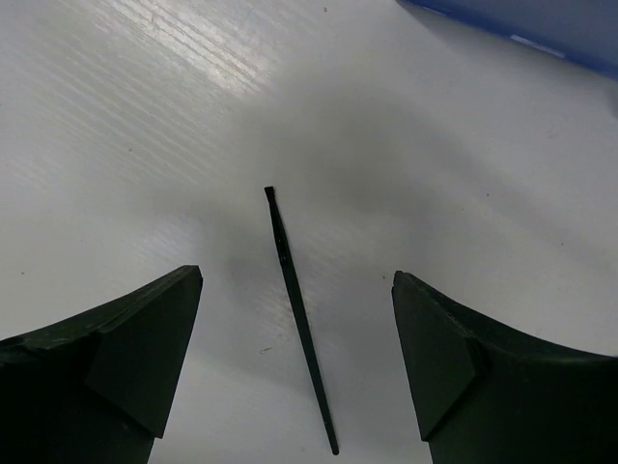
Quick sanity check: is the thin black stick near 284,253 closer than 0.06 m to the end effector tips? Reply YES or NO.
YES.
